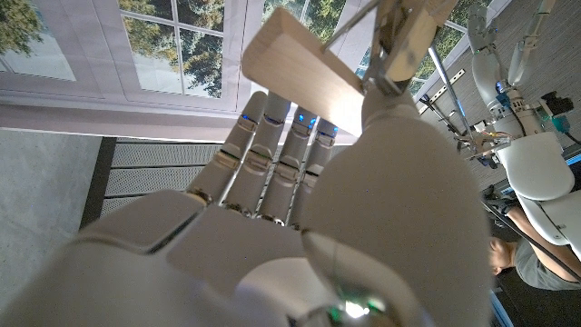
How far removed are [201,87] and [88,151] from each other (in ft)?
3.63

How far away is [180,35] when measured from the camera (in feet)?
1.82

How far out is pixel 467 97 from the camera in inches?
64.69

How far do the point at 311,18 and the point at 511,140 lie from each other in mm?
557

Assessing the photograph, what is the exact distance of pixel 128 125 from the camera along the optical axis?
722 millimetres

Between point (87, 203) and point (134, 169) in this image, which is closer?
point (87, 203)

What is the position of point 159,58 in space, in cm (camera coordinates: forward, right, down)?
(58.3, -39.0, -30.0)

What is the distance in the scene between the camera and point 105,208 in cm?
120.3

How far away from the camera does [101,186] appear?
125.1cm

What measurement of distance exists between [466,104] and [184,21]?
6.690ft

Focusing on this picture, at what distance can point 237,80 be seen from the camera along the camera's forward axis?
69.0 cm

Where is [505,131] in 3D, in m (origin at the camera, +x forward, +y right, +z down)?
(0.378, 0.395, -0.068)

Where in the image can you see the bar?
(300, 64)

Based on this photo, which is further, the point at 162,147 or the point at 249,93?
the point at 162,147

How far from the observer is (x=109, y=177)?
1293 mm

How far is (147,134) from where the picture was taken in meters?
0.77

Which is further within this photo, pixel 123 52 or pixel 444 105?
pixel 444 105

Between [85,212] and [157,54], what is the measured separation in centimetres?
112.8
